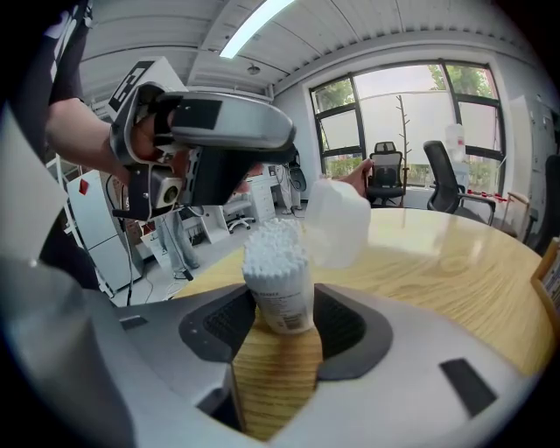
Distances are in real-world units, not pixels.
Measured point to point, pixel (311, 148) and pixel (262, 206) are 1.59 m apart.
Measured point to point, pixel (284, 97) and pixel (225, 274) are 3.61 m apart.
Measured point to point, pixel (220, 276) and pixel (259, 225) are 2.19 m apart.
The image puts pixel (259, 225) at a depth of 2.34 m.
Of pixel (220, 276) and pixel (311, 148), the camera is farther from pixel (311, 148).
